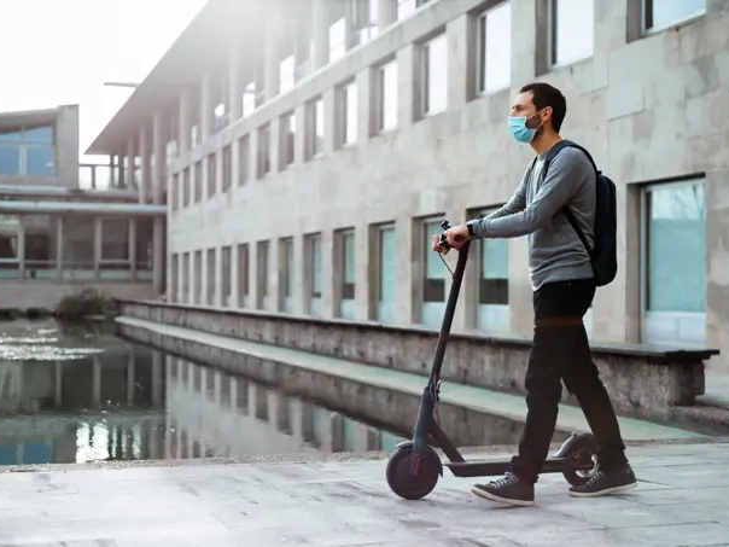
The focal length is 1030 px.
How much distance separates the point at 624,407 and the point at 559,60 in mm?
9300

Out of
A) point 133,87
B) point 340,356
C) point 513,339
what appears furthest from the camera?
point 133,87

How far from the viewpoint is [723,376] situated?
42.0ft

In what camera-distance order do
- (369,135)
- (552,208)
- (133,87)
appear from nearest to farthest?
(552,208), (369,135), (133,87)

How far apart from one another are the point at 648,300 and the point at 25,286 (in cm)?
4304

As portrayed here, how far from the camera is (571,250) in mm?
4830

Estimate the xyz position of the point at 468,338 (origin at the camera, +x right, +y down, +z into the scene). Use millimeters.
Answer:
(1370, 856, 13545)

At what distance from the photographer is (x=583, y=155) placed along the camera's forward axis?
489 cm

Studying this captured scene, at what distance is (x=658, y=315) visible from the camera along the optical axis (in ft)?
49.7

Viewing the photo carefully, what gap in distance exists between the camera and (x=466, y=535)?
4164 mm

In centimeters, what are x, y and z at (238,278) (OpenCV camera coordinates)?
(-458, 18, 3740)

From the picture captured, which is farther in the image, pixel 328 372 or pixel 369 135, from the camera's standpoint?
pixel 369 135

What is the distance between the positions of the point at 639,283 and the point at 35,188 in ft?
161

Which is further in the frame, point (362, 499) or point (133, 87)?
point (133, 87)

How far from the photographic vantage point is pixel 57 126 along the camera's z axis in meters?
61.6

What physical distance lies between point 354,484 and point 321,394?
28.3ft

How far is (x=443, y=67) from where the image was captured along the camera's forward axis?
22.0 meters

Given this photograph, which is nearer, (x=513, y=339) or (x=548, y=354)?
(x=548, y=354)

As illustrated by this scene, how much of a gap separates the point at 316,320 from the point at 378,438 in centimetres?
1040

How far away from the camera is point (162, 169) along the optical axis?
176ft

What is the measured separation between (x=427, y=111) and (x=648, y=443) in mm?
15943

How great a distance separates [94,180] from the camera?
6282 centimetres

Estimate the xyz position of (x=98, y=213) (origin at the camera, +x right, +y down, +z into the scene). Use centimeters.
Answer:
(-1424, -323, 5503)
